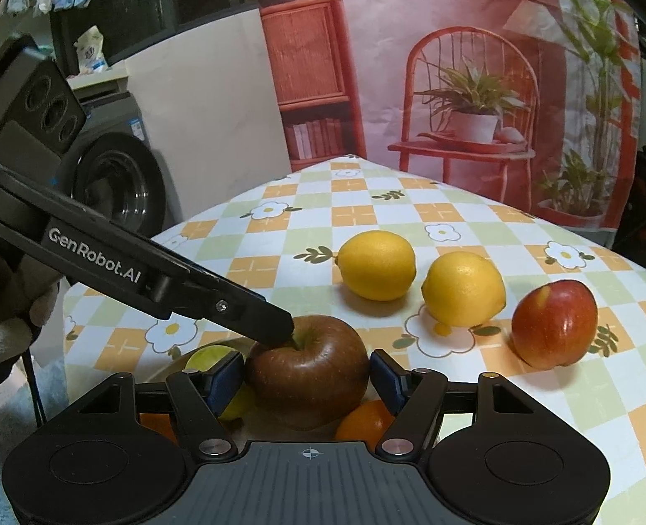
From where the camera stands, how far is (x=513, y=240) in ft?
1.008

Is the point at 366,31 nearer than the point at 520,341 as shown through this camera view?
No

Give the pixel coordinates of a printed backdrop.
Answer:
(467, 97)

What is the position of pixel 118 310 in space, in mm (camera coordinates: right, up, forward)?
(-226, -50, 286)

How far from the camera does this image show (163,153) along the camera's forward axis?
1.124 m

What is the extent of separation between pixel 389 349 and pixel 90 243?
19.4 centimetres

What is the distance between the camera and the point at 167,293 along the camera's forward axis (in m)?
0.088

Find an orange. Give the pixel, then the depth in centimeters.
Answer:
(363, 421), 12.4 centimeters

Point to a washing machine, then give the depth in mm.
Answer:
(118,188), 1008 mm

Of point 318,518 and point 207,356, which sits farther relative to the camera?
point 207,356

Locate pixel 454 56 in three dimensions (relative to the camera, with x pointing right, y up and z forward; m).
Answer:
(0.341, 0.533, 0.615)

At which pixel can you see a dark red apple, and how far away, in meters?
(309,379), 0.119 meters

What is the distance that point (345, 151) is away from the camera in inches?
31.50

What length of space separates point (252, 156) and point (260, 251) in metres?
0.893

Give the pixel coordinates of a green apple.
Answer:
[209, 356]

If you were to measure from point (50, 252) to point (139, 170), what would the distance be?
1.186 metres

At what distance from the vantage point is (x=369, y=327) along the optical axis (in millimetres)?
233

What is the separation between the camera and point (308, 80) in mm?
694

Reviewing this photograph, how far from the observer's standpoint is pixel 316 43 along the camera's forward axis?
2.079 feet

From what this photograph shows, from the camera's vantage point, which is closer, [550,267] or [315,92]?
[550,267]

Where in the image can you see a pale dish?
(160, 376)

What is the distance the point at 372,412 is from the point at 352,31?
80.3 centimetres

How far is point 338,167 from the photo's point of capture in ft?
1.844
